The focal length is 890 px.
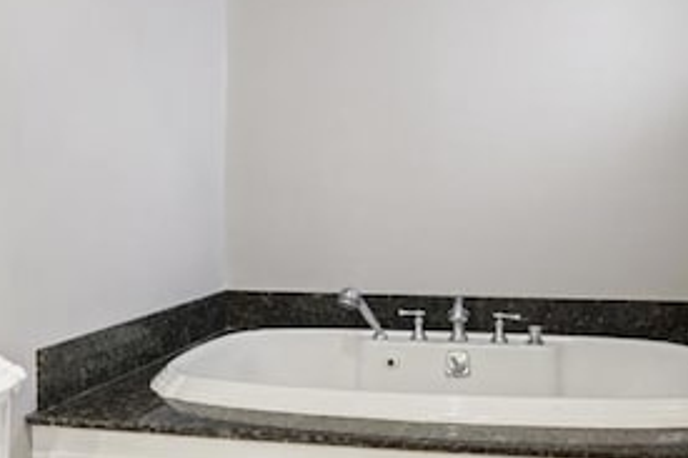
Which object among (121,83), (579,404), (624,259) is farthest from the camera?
(624,259)

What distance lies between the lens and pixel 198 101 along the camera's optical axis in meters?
3.04

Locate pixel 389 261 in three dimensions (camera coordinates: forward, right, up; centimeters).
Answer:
(315, 16, -11)

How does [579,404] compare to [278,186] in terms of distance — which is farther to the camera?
[278,186]

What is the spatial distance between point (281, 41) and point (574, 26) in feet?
3.38

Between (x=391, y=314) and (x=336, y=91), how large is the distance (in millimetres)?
816

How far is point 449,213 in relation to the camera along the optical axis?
3098mm

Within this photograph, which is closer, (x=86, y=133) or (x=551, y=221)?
(x=86, y=133)

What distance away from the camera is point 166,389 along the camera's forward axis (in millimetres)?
2315

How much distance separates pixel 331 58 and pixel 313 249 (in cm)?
68

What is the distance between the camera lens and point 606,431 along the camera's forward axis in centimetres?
196

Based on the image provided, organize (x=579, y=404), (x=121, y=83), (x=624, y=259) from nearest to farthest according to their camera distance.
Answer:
(x=579, y=404) → (x=121, y=83) → (x=624, y=259)

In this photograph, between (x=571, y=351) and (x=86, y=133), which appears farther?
(x=571, y=351)

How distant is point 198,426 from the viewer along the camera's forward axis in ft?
6.72

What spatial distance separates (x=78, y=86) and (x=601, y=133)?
1.70 meters

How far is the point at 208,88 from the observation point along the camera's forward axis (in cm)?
312

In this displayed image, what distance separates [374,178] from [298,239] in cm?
35

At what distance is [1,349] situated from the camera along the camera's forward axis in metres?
2.00

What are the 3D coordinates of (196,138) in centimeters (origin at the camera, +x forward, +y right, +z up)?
(302, -50, 31)

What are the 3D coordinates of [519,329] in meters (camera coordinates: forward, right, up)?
(3.03, 0.60, -0.34)

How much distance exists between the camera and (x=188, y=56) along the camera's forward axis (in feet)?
9.70

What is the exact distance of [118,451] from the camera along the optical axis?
82.3 inches

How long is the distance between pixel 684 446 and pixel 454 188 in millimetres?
1415
